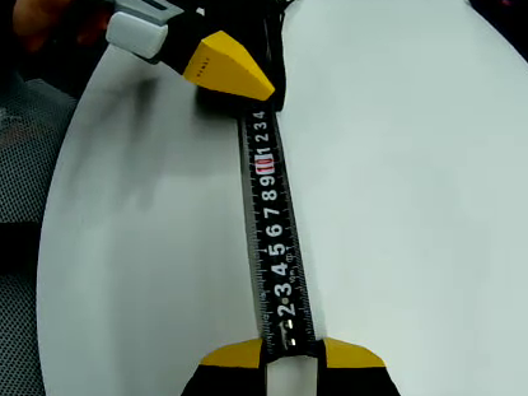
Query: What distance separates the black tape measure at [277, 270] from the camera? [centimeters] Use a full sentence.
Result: The distance between the lens and the black tape measure at [277, 270] is 11.8 cm.
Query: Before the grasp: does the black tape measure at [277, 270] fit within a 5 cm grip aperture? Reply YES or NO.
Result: YES
